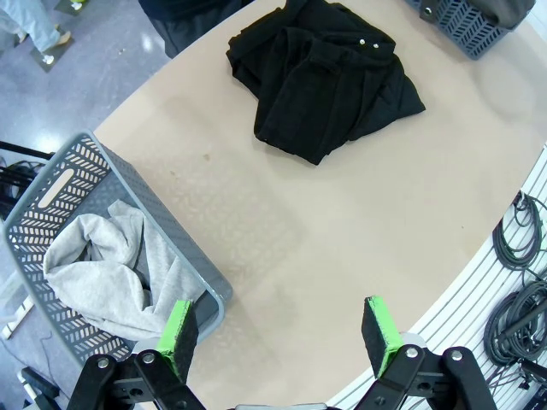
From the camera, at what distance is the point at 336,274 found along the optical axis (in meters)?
0.435

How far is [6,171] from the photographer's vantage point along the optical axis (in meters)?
1.354

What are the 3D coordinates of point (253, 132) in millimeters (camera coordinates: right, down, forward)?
(-28, -109, 449)

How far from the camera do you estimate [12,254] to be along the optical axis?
1.073ft

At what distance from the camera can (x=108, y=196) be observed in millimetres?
456

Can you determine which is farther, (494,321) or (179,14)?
(179,14)

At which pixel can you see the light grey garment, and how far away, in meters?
[102,264], 0.368 meters

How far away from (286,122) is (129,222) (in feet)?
0.846

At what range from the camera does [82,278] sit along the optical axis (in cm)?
35.5

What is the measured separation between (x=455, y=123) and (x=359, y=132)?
0.190 meters

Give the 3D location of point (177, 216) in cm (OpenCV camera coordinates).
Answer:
(-14.4, 1.5, 45.4)

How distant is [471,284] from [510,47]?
0.541m

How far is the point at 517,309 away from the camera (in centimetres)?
51.4

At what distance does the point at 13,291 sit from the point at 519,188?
86.35 inches

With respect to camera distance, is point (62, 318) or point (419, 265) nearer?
point (62, 318)

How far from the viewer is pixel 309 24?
407 mm

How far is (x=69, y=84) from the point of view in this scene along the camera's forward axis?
4.832 feet

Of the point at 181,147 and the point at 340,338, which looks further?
the point at 181,147
